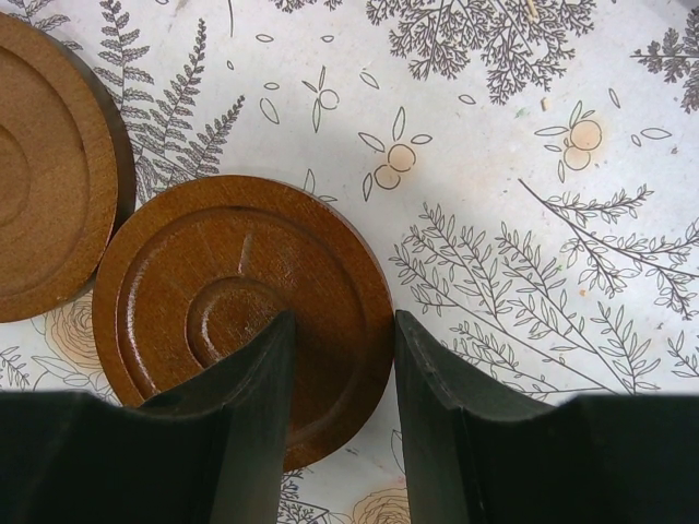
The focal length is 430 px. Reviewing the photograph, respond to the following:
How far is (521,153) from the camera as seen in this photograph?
0.469 ft

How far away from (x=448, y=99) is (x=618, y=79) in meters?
0.054

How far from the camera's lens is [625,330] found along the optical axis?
0.151 meters

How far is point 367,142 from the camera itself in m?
0.147

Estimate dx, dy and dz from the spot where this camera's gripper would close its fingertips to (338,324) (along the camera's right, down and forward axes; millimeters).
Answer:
(-3, 1, 0)

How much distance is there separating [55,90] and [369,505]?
19.1cm

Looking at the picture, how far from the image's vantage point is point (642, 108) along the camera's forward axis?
138 millimetres

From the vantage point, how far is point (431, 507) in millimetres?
79

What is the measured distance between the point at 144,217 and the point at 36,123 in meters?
0.050

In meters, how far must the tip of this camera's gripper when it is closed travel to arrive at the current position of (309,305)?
0.014

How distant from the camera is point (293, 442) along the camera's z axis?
15.7 centimetres

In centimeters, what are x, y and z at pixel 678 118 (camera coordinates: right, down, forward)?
(10.6, -4.8, 13.7)

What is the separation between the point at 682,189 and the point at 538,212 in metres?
0.047

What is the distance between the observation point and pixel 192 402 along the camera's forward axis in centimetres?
7.3

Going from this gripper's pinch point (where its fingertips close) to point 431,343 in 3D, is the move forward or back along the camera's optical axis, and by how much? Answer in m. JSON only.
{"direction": "back", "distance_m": 0.038}

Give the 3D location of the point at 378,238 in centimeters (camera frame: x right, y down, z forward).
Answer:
(1.0, -1.0, 15.2)

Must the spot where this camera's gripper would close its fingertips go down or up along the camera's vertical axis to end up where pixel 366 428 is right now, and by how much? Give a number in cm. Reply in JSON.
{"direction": "down", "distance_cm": 4.3}

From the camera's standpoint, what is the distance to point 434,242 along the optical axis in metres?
0.151

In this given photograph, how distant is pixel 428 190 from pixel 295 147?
0.159 ft

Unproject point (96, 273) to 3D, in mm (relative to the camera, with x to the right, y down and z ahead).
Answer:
(-92, 2, 155)

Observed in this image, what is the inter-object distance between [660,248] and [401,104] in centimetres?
10.1

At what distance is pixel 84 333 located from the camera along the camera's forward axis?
0.552ft
